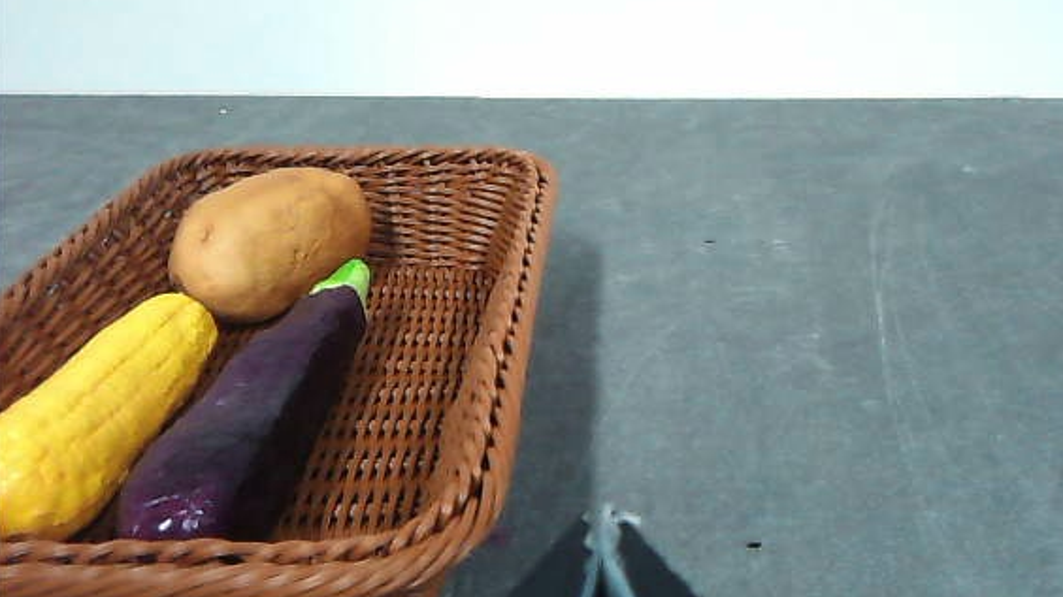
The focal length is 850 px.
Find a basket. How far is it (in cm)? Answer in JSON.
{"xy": [474, 396], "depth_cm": 26.0}
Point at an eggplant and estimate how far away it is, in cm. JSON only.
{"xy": [247, 422], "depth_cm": 26.6}
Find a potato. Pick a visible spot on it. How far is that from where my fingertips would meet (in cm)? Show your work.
Where the fingertips would meet: at (609, 535), depth ~ 13.4 cm
Potato: at (272, 240), depth ~ 36.1 cm
Forward = object depth - fingertip depth = 36.1 - 13.4 = 22.7 cm
Right of the fingertips ~ -14.3 cm
Down from the fingertips ~ -8.2 cm
Total distance = sqrt(forward**2 + right**2 + down**2) = sqrt(22.7**2 + (-14.3)**2 + (-8.2)**2) = 28.1 cm
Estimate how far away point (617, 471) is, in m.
0.325
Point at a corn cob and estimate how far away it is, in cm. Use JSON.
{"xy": [87, 415], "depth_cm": 26.8}
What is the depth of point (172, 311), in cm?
32.6
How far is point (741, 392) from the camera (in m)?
0.369
